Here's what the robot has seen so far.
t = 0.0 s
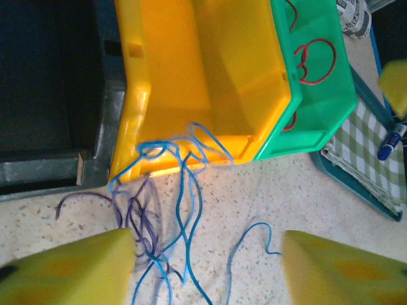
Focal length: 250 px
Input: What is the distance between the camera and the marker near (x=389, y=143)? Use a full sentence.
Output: The picture puts the marker near (x=389, y=143) at a depth of 18.4 in.
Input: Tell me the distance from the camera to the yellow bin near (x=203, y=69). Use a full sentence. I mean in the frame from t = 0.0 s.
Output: The yellow bin near (x=203, y=69) has a depth from the camera of 9.2 in.
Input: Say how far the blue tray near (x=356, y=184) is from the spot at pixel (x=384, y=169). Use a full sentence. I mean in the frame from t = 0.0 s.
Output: The actual distance between the blue tray near (x=356, y=184) and the spot at pixel (x=384, y=169) is close to 5.0 in.
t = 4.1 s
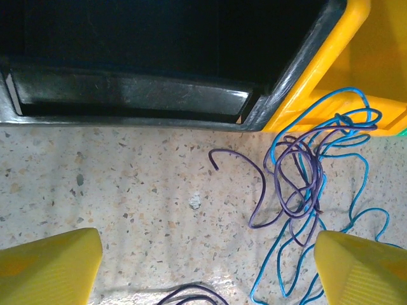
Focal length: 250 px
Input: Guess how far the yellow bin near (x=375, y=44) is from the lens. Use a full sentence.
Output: The depth of the yellow bin near (x=375, y=44) is 7.1 in.
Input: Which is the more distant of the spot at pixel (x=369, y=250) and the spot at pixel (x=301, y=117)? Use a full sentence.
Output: Of the spot at pixel (x=369, y=250) and the spot at pixel (x=301, y=117), the more distant from the viewpoint is the spot at pixel (x=301, y=117).
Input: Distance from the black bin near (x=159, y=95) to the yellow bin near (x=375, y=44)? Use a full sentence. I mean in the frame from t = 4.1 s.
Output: In the real scene, the yellow bin near (x=375, y=44) and the black bin near (x=159, y=95) are separated by 6.9 in, point to point.
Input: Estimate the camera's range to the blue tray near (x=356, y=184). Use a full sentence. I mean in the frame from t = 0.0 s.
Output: The distance from the camera to the blue tray near (x=356, y=184) is 15.0 in.
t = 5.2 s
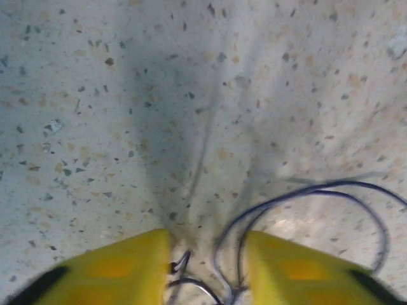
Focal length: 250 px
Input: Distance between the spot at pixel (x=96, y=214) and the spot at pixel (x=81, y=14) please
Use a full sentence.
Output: The segment joining the spot at pixel (x=96, y=214) and the spot at pixel (x=81, y=14) has a length of 2.6 in.
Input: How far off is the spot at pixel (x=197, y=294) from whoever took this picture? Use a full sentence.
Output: The distance from the camera to the spot at pixel (x=197, y=294) is 4.0 in.
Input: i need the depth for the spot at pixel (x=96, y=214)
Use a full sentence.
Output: From the viewpoint of this photo, the spot at pixel (x=96, y=214) is 3.5 in away.
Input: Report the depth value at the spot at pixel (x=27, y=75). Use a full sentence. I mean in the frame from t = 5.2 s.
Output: The picture puts the spot at pixel (x=27, y=75) at a depth of 3.0 in.
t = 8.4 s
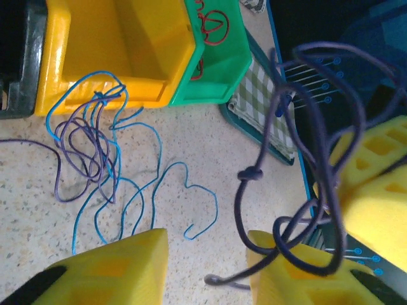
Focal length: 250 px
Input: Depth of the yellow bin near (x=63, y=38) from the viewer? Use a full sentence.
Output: From where the picture was taken, the yellow bin near (x=63, y=38) is about 5.2 in away.
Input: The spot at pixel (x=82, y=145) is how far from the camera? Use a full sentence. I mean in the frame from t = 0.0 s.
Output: From where the picture was taken, the spot at pixel (x=82, y=145) is about 5.4 in away.
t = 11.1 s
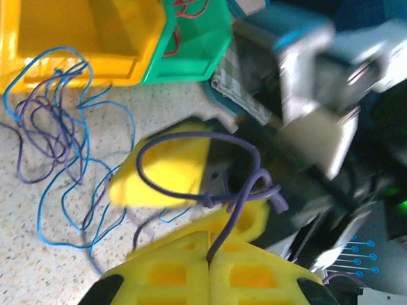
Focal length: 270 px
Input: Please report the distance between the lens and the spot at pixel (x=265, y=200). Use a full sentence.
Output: Relative to the camera, the spot at pixel (x=265, y=200) sits at a depth of 4.6 in.
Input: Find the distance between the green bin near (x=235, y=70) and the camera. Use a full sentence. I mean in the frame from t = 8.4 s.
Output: The z-distance from the camera to the green bin near (x=235, y=70) is 12.6 in.
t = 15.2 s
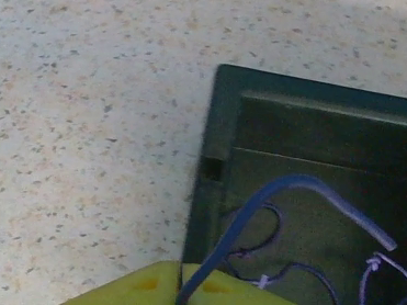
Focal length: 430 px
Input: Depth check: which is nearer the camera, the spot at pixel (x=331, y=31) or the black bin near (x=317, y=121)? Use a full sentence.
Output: Between the spot at pixel (x=331, y=31) and the black bin near (x=317, y=121), the one more in the foreground is the black bin near (x=317, y=121).
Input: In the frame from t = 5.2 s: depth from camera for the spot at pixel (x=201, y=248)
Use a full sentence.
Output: Along the camera's viewing axis, the spot at pixel (x=201, y=248) is 3.8 in out.
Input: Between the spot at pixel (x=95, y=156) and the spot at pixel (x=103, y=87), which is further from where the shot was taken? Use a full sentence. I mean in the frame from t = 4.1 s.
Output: Between the spot at pixel (x=95, y=156) and the spot at pixel (x=103, y=87), the one that lies farther from the camera is the spot at pixel (x=95, y=156).
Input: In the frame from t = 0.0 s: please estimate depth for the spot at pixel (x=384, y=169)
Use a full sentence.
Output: From where the picture was taken, the spot at pixel (x=384, y=169) is about 18.1 in away.
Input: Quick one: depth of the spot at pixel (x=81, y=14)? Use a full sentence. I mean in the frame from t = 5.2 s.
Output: Measured from the camera, the spot at pixel (x=81, y=14) is 2.9 in away.
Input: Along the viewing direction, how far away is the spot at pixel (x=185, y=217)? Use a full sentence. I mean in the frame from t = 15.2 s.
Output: The spot at pixel (x=185, y=217) is at a depth of 8.1 in.
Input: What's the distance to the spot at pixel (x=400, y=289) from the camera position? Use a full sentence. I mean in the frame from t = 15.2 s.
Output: Judging by eye, the spot at pixel (x=400, y=289) is 8.1 in from the camera.
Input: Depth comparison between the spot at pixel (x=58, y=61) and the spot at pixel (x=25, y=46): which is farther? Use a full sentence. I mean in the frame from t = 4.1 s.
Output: Out of the spot at pixel (x=58, y=61) and the spot at pixel (x=25, y=46), the one further from the camera is the spot at pixel (x=25, y=46).
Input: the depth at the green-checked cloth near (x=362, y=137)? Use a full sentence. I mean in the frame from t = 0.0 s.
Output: In camera coordinates, the green-checked cloth near (x=362, y=137) has a depth of 16.7 in.
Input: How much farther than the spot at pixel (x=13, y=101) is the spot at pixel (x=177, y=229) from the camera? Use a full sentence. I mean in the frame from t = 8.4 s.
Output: Measured from the camera, the spot at pixel (x=177, y=229) sits behind the spot at pixel (x=13, y=101) by 5.4 in.
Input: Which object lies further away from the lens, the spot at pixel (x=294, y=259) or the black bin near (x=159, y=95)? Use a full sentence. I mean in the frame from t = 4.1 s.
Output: Of the spot at pixel (x=294, y=259) and the black bin near (x=159, y=95), the camera is farther from the spot at pixel (x=294, y=259).
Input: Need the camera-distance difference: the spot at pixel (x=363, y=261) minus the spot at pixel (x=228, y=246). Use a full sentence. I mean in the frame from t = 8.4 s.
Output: Depth-wise, the spot at pixel (x=363, y=261) exceeds the spot at pixel (x=228, y=246) by 12.7 in.
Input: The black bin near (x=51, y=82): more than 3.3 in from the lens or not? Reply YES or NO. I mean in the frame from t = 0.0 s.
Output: YES.
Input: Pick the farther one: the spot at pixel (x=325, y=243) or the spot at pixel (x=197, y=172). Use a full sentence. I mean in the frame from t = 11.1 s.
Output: Seen from the camera, of the spot at pixel (x=325, y=243) and the spot at pixel (x=197, y=172) the further one is the spot at pixel (x=197, y=172).
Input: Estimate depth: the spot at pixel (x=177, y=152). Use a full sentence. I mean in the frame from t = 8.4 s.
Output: The depth of the spot at pixel (x=177, y=152) is 11.6 in.
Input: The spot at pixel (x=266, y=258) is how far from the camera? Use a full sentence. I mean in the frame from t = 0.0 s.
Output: Looking through the camera, the spot at pixel (x=266, y=258) is about 9.8 in away.
